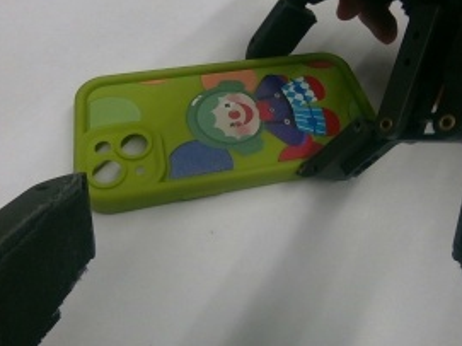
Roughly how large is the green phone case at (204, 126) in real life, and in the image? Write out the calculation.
True size ≈ 14.7 cm
Endpoints: (75, 151), (364, 97)
Size in the image = √((364 − 75)² + (151 − 97)²) = 294 px
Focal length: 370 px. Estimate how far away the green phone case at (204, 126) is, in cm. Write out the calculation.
Distance from the camera = focal length × true size / size in the image = 370 × 14.7 / 294 = 18.5 cm
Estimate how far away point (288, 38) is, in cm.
20.6
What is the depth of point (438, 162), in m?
0.195
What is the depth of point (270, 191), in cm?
17.8
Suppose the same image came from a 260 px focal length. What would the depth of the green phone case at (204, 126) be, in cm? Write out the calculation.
Distance from the camera = focal length × true size / size in the image = 260 × 14.7 / 294 = 13.0 cm
